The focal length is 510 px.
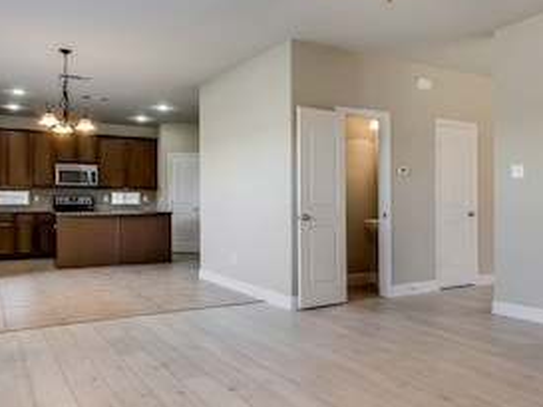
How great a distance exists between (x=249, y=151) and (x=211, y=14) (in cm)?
173

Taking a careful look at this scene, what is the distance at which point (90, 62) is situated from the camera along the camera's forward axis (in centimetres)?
604

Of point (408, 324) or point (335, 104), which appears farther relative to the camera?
point (335, 104)

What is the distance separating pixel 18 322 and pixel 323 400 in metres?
3.03

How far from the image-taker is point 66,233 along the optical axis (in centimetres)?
819

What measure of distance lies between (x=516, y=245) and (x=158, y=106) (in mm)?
6353

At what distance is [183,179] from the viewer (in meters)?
10.7

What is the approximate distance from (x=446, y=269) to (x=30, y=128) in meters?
7.87

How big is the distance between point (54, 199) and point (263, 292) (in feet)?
20.5

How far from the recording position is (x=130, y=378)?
3079 millimetres

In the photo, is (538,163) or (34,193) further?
(34,193)

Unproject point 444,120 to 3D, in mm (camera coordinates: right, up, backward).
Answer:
(2086, 986, -6020)

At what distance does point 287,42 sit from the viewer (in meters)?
5.06

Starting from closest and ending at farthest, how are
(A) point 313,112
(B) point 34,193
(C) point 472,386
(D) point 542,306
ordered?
(C) point 472,386, (D) point 542,306, (A) point 313,112, (B) point 34,193

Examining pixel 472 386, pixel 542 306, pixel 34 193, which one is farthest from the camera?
pixel 34 193

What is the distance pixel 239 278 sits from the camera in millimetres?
5986

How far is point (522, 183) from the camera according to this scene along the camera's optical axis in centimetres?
443

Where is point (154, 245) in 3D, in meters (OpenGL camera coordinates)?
(-1.93, -0.72, -8.77)

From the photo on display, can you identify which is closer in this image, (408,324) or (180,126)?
(408,324)

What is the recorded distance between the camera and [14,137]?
31.4 ft

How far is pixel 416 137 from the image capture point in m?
5.80

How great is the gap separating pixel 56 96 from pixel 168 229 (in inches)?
107

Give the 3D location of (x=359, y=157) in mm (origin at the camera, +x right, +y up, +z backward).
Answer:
(1228, 615, -6981)
